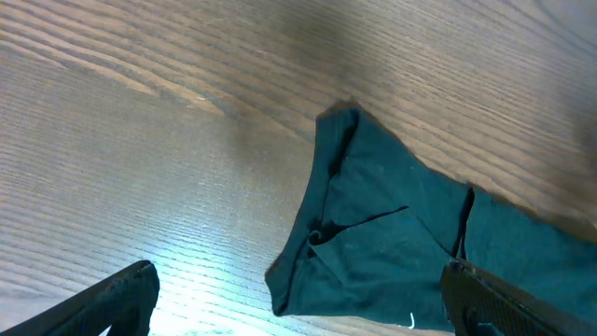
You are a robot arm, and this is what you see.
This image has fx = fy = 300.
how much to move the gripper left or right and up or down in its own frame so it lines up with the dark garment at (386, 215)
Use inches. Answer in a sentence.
It's 3.3 inches to the right and 3.9 inches down.
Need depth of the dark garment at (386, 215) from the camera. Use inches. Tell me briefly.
11.7 inches.
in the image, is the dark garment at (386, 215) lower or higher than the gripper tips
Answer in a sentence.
In the image, the dark garment at (386, 215) appears higher than the gripper tips.
